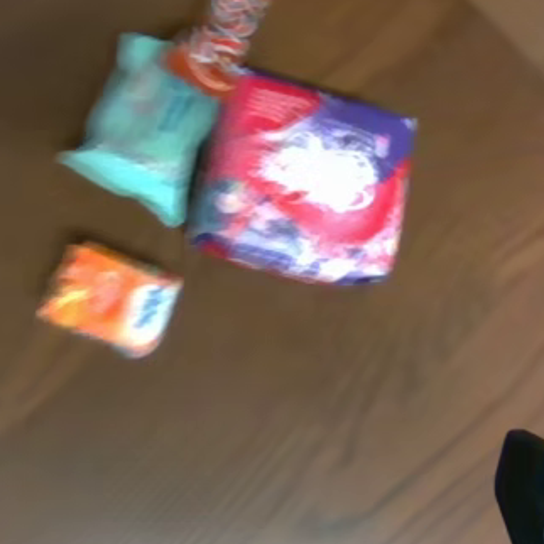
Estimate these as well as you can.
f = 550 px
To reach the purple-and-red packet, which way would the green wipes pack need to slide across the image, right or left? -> right
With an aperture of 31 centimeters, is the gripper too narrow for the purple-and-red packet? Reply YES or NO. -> NO
